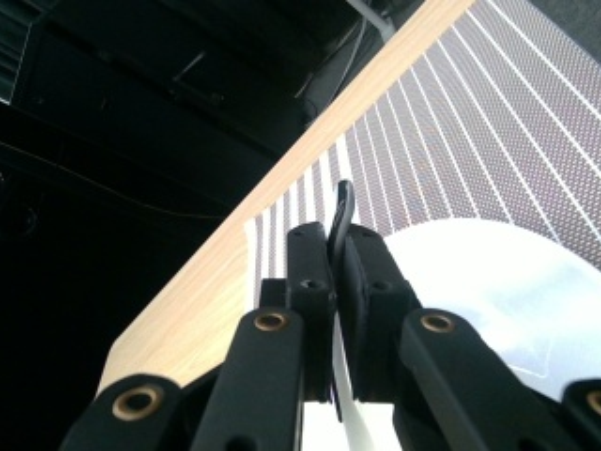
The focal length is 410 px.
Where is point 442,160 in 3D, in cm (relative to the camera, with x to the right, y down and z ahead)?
(8.5, -3.9, 24.7)

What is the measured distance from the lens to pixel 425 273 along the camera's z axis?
208mm

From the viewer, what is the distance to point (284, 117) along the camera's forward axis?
179.0 cm

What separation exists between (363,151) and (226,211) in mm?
1391

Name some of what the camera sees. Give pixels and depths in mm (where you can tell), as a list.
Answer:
- thin spoon handle [344,200]
- plate [539,301]: 159 mm

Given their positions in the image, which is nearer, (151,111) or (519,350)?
(519,350)

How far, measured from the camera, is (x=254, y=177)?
1661 mm

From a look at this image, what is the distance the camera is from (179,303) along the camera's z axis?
1.765 feet

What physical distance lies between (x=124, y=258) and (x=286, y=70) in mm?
1245

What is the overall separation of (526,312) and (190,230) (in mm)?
1557

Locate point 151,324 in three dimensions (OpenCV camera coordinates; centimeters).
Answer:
(-22.5, 14.8, 60.7)

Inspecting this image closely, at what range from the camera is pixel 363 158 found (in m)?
0.317

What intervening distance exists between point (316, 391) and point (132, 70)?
1564mm

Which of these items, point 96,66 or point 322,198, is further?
point 96,66

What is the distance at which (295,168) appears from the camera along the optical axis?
413mm

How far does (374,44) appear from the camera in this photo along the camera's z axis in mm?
1817

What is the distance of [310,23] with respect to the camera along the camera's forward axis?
2.095 m

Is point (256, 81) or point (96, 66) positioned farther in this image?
point (256, 81)
